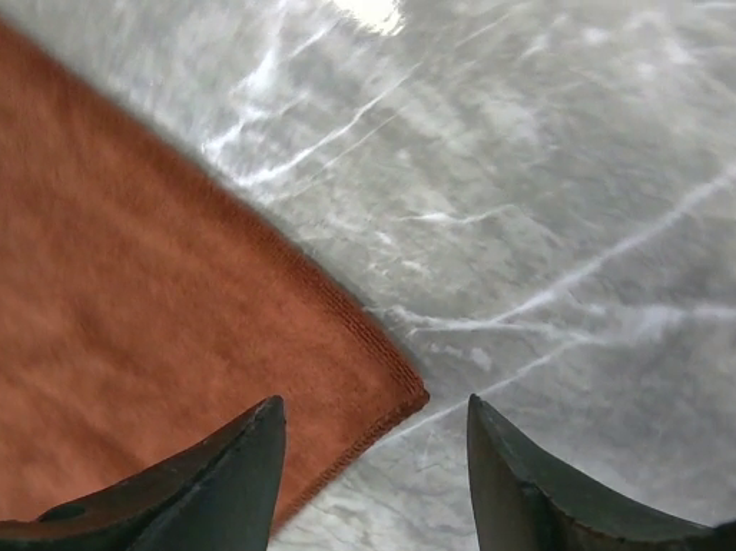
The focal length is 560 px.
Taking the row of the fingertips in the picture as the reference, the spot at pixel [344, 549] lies below it.
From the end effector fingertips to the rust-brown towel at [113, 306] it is 10.4cm.
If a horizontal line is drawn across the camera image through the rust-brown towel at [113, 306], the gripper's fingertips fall below it.
